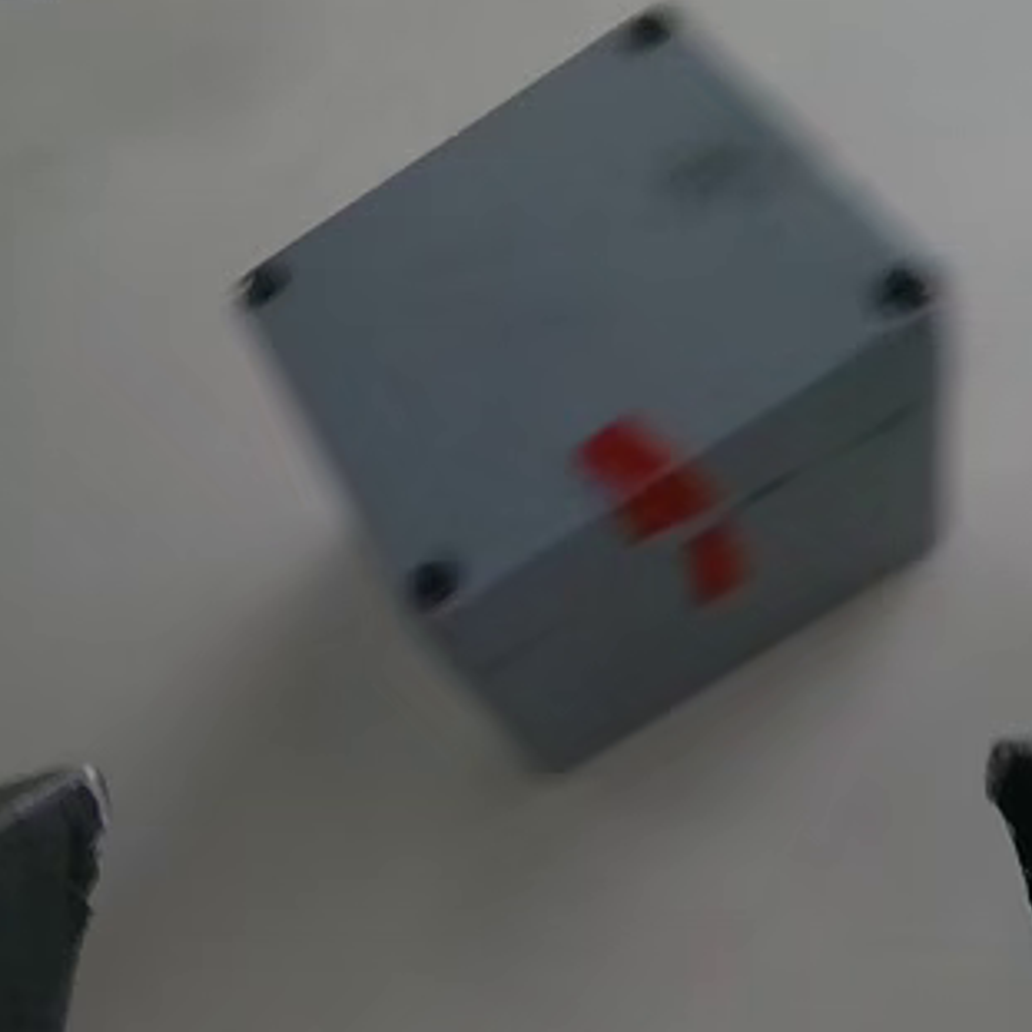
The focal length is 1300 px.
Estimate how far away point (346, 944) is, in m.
0.209
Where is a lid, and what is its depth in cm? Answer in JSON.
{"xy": [572, 257], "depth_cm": 17.2}
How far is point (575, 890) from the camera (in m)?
0.198
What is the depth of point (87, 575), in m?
0.260
